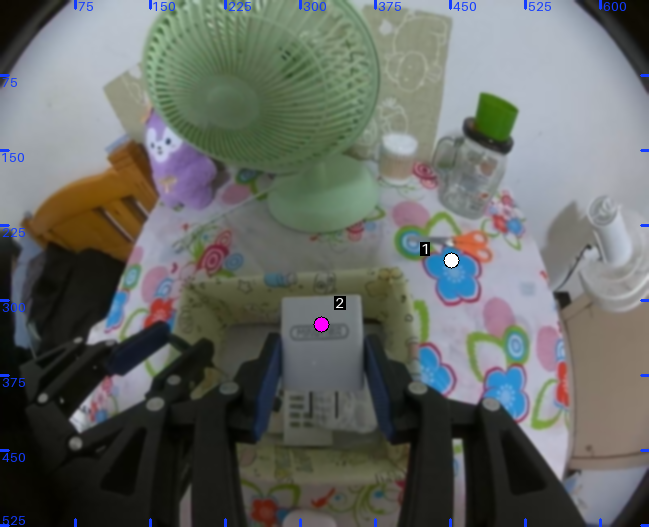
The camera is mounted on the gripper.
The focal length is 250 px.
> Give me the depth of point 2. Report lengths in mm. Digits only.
114
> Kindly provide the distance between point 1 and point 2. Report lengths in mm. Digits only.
257
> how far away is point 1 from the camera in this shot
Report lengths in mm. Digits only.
300
